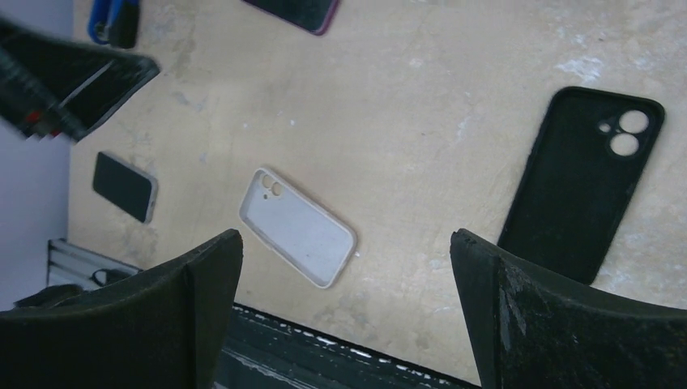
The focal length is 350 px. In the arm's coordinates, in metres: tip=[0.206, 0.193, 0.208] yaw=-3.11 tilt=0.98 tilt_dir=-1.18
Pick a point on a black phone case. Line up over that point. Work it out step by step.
Black phone case: pixel (578, 182)
Spot straight below the gripper: (450, 215)
Offset right in the image ≈ 0.101 m
Offset up in the image ≈ 0.028 m
Image right, in the arm's axes = (cos(yaw), sin(yaw)) = (cos(-3.11), sin(-3.11)) = (-1.000, -0.032)
Image up, in the arm's axes = (-sin(yaw), cos(yaw)) = (0.032, -1.000)
Move = offset right × image right + offset up × image up = 0.101 × (-1.000, -0.032) + 0.028 × (0.032, -1.000) = (-0.100, -0.031) m
Target = tip + move = (0.206, 0.193) + (-0.100, -0.031) = (0.106, 0.162) m
Length of the move = √((-0.100)² + (-0.031)²) = 0.105 m
Lined up to begin with (within 0.02 m)? 0.105 ≥ 0.02, so no
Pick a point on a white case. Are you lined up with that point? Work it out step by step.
White case: pixel (299, 230)
Spot straight below the gripper: (450, 215)
Offset right in the image ≈ -0.169 m
Offset up in the image ≈ -0.021 m
Image right, in the arm's axes = (cos(yaw), sin(yaw)) = (cos(-3.11), sin(-3.11)) = (-1.000, -0.032)
Image up, in the arm's axes = (-sin(yaw), cos(yaw)) = (0.032, -1.000)
Move = offset right × image right + offset up × image up = -0.169 × (-1.000, -0.032) + (-0.021) × (0.032, -1.000) = (0.168, 0.026) m
Target = tip + move = (0.206, 0.193) + (0.168, 0.026) = (0.374, 0.219) m
Length of the move = √(0.168² + 0.026²) = 0.170 m
Lined up (within 0.02 m)? 0.170 ≥ 0.02, so no
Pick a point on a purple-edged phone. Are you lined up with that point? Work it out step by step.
Purple-edged phone: pixel (313, 19)
Spot straight below the gripper: (450, 215)
Offset right in the image ≈ -0.139 m
Offset up in the image ≈ 0.209 m
Image right, in the arm's axes = (cos(yaw), sin(yaw)) = (cos(-3.11), sin(-3.11)) = (-1.000, -0.032)
Image up, in the arm's axes = (-sin(yaw), cos(yaw)) = (0.032, -1.000)
Move = offset right × image right + offset up × image up = -0.139 × (-1.000, -0.032) + 0.209 × (0.032, -1.000) = (0.146, -0.205) m
Target = tip + move = (0.206, 0.193) + (0.146, -0.205) = (0.352, -0.012) m
Length of the move = √(0.146² + (-0.205)²) = 0.252 m
Lined up (within 0.02 m)? 0.252 ≥ 0.02, so no
